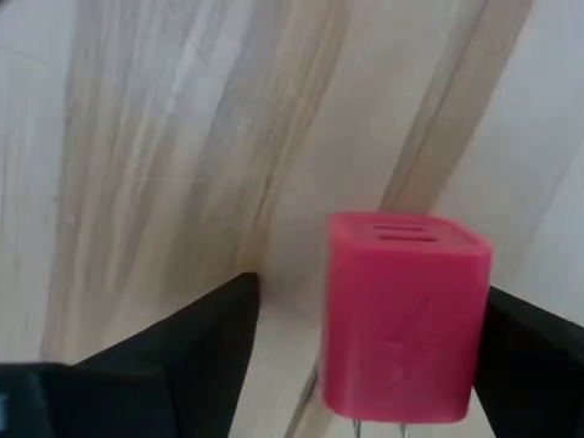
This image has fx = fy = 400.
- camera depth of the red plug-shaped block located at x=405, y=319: 80 millimeters
